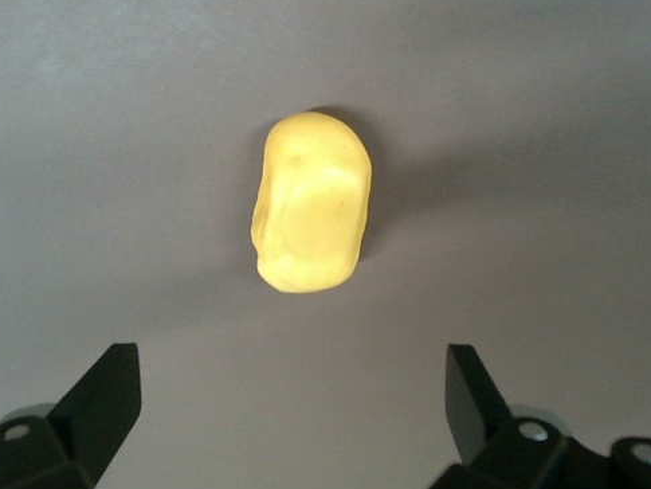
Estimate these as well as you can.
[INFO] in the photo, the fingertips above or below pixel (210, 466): Above
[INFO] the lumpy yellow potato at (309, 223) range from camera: 0.27 m
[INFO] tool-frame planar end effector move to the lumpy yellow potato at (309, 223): Right 0.00 m and up 0.03 m
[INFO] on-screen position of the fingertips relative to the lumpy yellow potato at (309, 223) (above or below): Below
